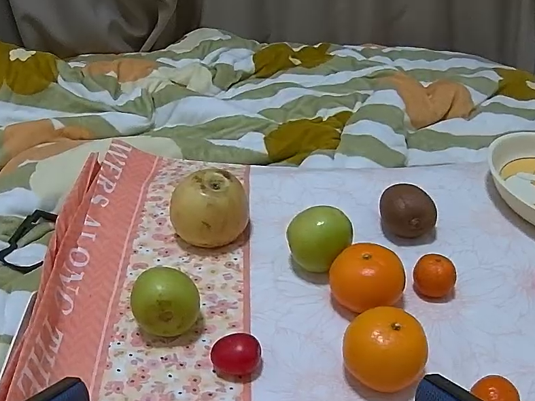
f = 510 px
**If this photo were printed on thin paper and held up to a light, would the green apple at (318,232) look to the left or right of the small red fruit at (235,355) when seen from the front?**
Right.

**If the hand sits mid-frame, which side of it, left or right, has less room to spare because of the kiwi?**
Right.

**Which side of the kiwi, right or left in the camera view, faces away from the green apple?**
Right.

